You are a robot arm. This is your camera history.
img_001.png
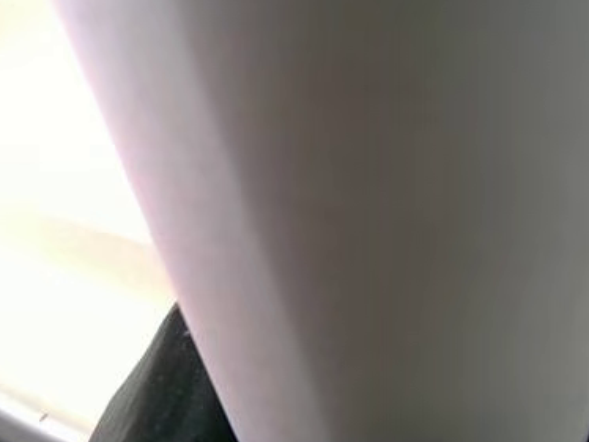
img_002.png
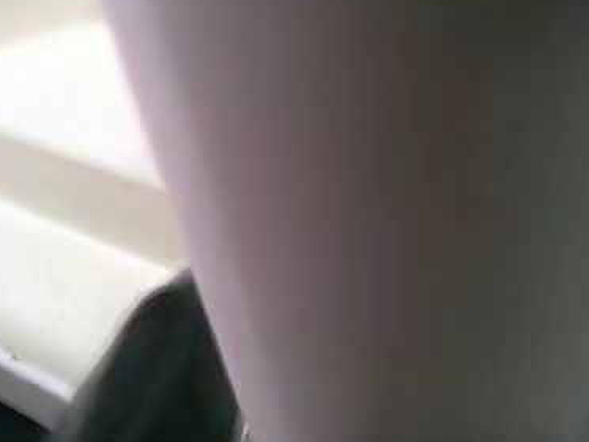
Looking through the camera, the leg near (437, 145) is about 45 millimetres away.
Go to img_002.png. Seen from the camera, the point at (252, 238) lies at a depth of 54 millimetres.
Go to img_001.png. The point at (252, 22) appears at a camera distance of 40 millimetres.
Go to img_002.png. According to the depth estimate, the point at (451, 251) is 50 millimetres from the camera.
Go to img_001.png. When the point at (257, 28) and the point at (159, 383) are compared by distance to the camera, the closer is the point at (257, 28).
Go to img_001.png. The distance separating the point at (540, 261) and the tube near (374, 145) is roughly 18 millimetres.
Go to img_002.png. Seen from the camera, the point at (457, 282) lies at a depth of 52 millimetres.
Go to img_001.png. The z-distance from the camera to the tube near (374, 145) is 44 millimetres.
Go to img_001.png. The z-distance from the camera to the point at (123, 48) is 47 millimetres.
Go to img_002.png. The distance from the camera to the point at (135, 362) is 65 millimetres.
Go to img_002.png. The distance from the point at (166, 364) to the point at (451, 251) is 31 millimetres.
